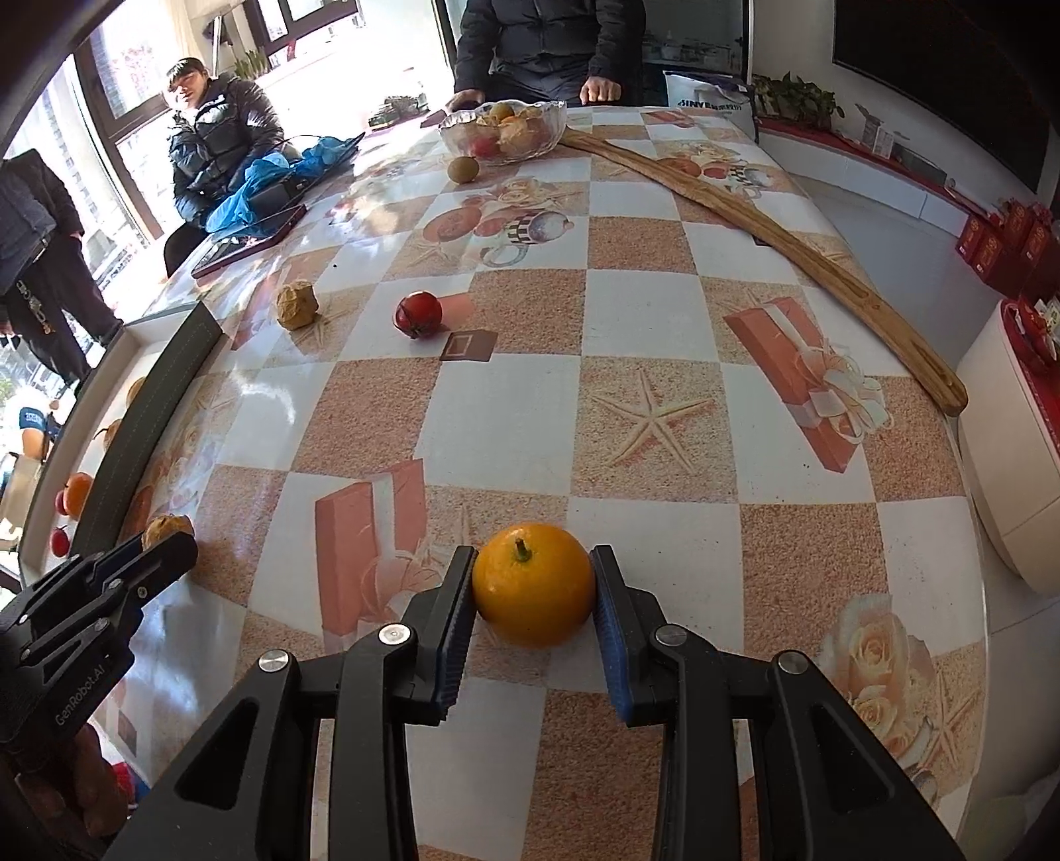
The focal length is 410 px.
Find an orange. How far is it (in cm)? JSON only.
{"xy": [531, 578], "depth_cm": 9.1}
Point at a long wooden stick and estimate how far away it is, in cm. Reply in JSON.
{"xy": [859, 297], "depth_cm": 15.9}
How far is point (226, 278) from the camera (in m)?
0.299
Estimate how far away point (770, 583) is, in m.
0.116
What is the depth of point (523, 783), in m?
0.095
